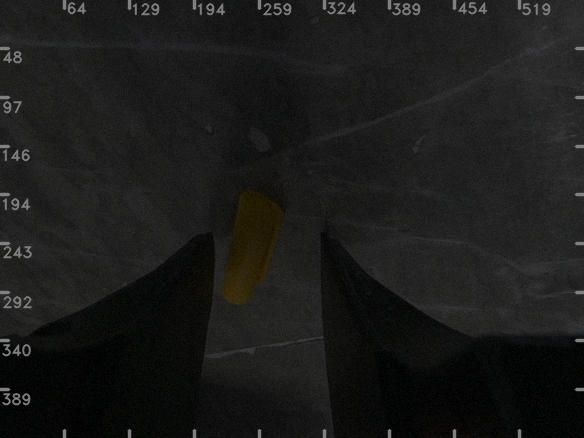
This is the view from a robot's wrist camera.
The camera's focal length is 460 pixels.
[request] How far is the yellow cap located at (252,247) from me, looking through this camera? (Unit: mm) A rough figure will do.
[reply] 150 millimeters
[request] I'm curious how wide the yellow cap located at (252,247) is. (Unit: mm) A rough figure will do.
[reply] 14 millimeters
